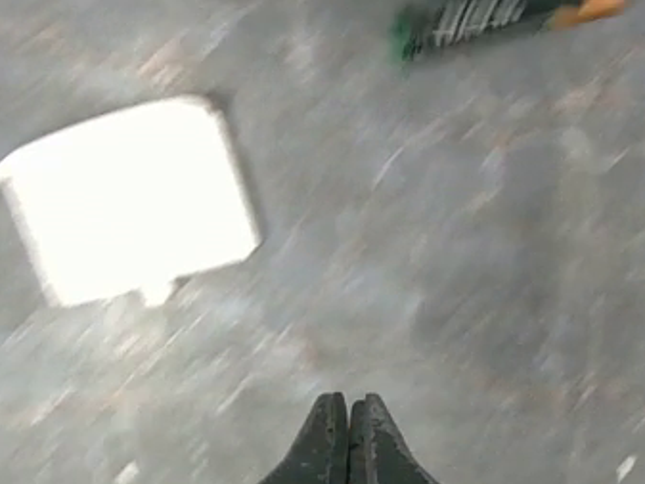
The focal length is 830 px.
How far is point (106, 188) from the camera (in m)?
0.18
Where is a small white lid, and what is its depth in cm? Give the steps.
Position in the image: (129, 199)
Edges: (93, 117), (168, 297)
Span in the image = √((168 - 93)² + (297 - 117)²) = 195 px
Actual span ≈ 4.2 cm
Distance from the camera = focal length × actual span / span in the image = 830 × 4.2 / 195 = 17.9 cm
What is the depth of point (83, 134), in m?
0.17
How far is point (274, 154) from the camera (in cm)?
17.3
